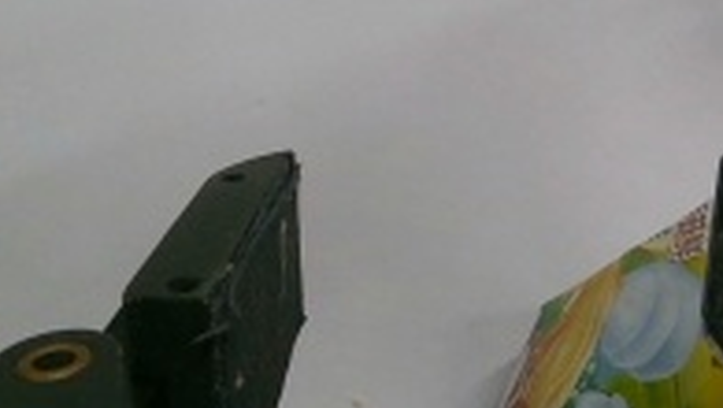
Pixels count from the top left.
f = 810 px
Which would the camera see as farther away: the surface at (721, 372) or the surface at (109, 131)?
The surface at (109, 131)
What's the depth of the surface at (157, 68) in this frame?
24.3 cm
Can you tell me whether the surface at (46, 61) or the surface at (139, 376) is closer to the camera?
The surface at (139, 376)
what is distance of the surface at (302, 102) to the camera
25.1 cm
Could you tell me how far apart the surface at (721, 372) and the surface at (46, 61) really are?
19.3 cm
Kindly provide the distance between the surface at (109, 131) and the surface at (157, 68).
2.7 cm
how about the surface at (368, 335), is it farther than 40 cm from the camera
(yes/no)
No
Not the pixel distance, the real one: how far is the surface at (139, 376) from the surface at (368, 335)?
14.4 cm
